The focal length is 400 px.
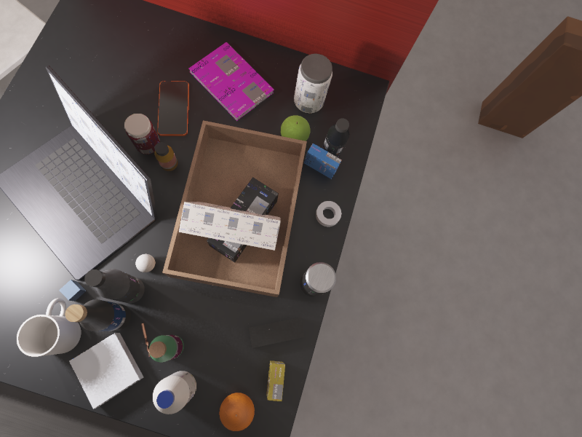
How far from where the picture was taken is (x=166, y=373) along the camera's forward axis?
0.90 meters

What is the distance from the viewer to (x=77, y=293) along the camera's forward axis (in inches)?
35.59

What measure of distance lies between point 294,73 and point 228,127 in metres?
0.28

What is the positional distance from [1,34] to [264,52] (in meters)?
1.09

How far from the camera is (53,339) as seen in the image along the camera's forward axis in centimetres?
89.5

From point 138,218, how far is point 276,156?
1.234 ft

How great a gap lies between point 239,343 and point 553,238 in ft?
5.84

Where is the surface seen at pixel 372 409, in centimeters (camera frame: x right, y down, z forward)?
(34.3, 80.8, 170.7)

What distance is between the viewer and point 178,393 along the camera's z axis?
0.76 m

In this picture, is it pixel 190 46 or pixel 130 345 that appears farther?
pixel 190 46

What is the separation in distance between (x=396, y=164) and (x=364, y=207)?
0.29 metres

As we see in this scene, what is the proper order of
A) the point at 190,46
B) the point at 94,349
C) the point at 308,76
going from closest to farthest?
the point at 94,349, the point at 308,76, the point at 190,46

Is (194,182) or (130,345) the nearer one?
(130,345)

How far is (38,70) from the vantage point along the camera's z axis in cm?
106.9

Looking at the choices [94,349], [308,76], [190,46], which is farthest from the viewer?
[190,46]

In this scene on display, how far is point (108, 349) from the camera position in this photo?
871 millimetres

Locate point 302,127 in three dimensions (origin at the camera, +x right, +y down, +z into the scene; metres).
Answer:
(0.028, -0.228, 1.015)

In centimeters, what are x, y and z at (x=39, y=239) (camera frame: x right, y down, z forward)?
(-59.4, 4.9, 95.3)

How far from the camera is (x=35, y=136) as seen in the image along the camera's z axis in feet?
3.34

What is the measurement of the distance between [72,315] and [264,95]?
2.311 ft

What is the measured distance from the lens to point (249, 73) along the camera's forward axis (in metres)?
1.10

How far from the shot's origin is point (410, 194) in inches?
78.18
